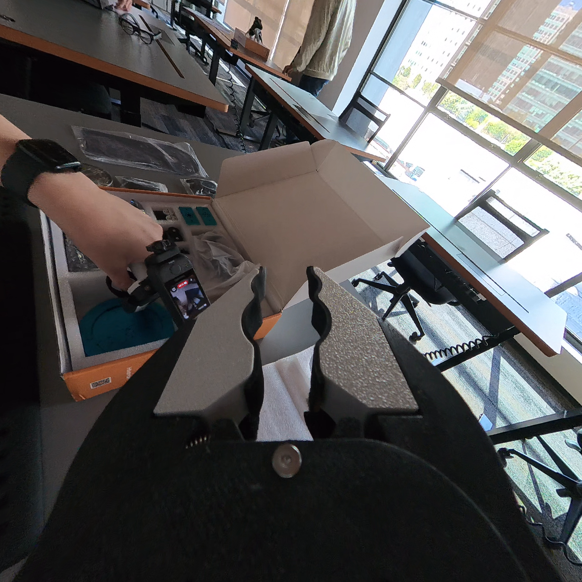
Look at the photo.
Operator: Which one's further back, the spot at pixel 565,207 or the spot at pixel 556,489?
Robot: the spot at pixel 565,207
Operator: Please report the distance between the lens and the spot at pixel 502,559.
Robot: around 0.04 meters
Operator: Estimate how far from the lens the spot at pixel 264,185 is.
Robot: around 0.59 meters
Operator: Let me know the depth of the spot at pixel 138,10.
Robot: around 1.52 meters
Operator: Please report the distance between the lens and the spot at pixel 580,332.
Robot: around 2.39 meters
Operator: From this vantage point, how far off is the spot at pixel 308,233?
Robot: around 0.53 meters
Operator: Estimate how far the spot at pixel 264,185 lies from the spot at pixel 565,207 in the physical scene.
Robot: around 3.28 meters
